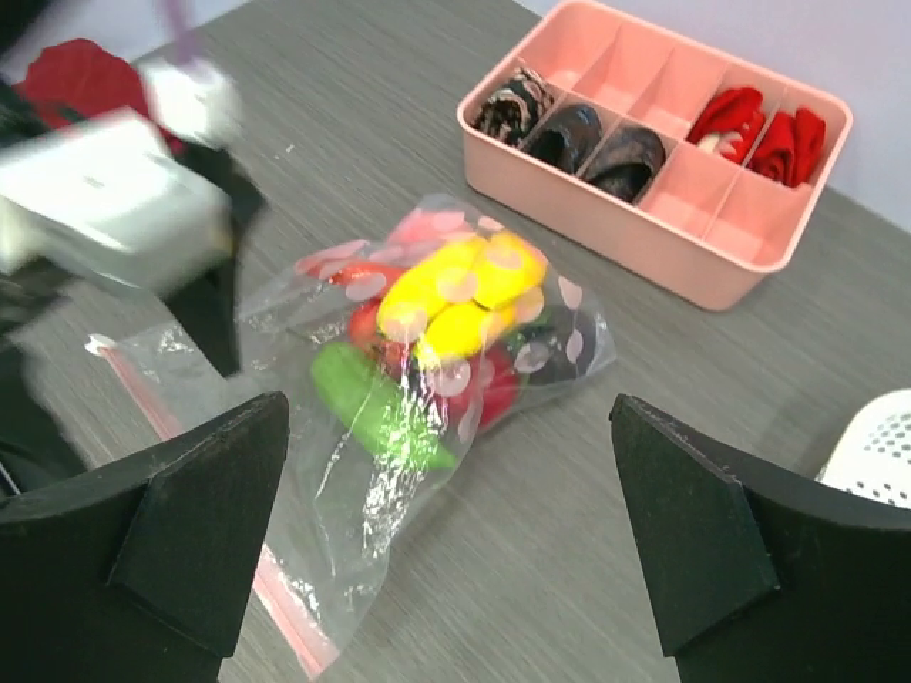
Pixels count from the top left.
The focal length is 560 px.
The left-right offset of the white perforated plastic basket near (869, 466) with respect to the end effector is 32.3cm right.
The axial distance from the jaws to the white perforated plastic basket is 12.0cm.
